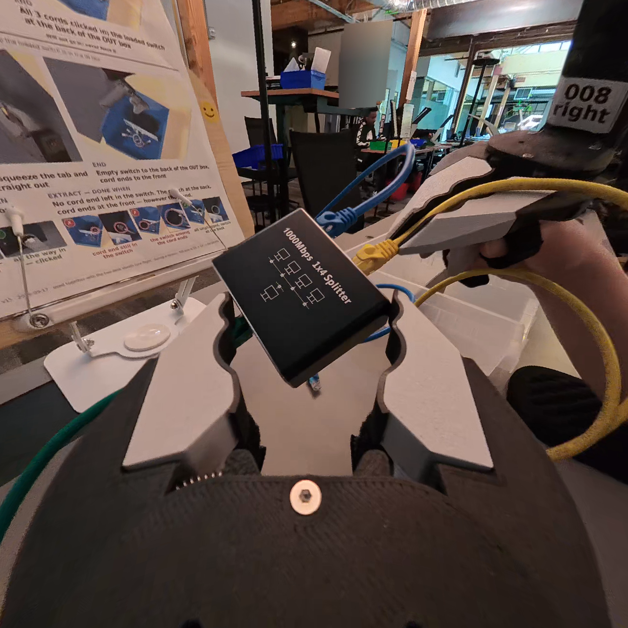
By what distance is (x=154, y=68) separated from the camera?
0.941 ft

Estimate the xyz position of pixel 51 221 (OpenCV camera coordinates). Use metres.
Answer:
(-0.234, -0.083, 0.235)

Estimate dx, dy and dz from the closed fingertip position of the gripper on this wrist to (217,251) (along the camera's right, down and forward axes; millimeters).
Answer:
(-126, -68, 190)

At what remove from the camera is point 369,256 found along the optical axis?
146mm

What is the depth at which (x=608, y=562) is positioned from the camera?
0.214 metres

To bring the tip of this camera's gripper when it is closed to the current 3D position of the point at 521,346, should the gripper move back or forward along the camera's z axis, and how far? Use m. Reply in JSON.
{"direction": "forward", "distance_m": 0.170}

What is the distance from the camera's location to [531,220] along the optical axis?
0.492ft

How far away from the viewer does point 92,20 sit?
9.78 inches

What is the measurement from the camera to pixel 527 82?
4.943 metres

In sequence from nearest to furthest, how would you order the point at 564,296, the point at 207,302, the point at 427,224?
the point at 427,224 < the point at 564,296 < the point at 207,302

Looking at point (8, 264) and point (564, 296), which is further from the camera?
point (8, 264)

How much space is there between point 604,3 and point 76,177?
1.276 feet

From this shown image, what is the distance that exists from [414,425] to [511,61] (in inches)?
302.47

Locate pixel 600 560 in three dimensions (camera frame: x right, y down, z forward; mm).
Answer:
(233, 201, 214)

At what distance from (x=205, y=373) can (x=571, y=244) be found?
261 mm

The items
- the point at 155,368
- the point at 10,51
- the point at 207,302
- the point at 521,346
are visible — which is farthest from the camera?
the point at 207,302

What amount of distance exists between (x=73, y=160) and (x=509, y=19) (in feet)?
23.029

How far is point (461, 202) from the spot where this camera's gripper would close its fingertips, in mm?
104

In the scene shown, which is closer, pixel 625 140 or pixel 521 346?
pixel 521 346

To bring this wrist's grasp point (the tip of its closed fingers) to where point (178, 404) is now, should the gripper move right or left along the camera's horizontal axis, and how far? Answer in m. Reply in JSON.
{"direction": "left", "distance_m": 0.037}

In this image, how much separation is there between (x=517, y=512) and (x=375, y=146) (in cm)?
473.4

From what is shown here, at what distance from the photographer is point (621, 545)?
0.731 feet

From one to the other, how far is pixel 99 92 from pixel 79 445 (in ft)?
1.131

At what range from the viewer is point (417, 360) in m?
0.086

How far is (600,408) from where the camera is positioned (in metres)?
0.319

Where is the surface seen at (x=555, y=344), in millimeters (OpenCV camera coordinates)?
(403, 52, 439)

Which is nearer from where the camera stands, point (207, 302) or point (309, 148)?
point (207, 302)
